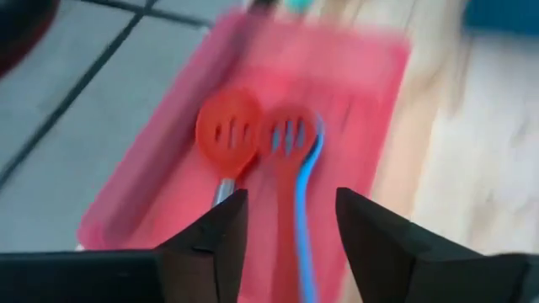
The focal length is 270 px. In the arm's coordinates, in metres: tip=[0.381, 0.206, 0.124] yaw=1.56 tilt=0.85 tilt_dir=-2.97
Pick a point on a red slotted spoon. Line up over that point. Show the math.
Red slotted spoon: at (288, 138)
Spot straight below the gripper: (316, 250)
Error right in the picture ≈ -0.016 m
Error up in the picture ≈ 0.088 m
Picture right, in the arm's axes = (cos(yaw), sin(yaw)) = (cos(1.56), sin(1.56)) = (0.011, 1.000)
Picture up, in the arm's axes = (-sin(yaw), cos(yaw)) = (-1.000, 0.011)
Move = error right · picture right + error up · picture up = -0.016 · (0.011, 1.000) + 0.088 · (-1.000, 0.011) = (-0.088, -0.015) m
New position = tip + move = (0.381, 0.206) + (-0.088, -0.015) = (0.293, 0.191) m
Length of the move = √((-0.088)² + (-0.015)²) = 0.089 m
Lined up before moving (within 0.02 m)? 0.089 ≥ 0.02, so no
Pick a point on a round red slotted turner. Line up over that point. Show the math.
Round red slotted turner: at (227, 135)
Spot straight below the gripper: (316, 250)
Error right in the picture ≈ -0.078 m
Error up in the picture ≈ 0.108 m
Picture right, in the arm's axes = (cos(yaw), sin(yaw)) = (cos(1.56), sin(1.56)) = (0.011, 1.000)
Picture up, in the arm's axes = (-sin(yaw), cos(yaw)) = (-1.000, 0.011)
Move = error right · picture right + error up · picture up = -0.078 · (0.011, 1.000) + 0.108 · (-1.000, 0.011) = (-0.109, -0.077) m
New position = tip + move = (0.381, 0.206) + (-0.109, -0.077) = (0.272, 0.129) m
Length of the move = √((-0.109)² + (-0.077)²) = 0.133 m
Lined up before moving (within 0.02 m)? 0.133 ≥ 0.02, so no
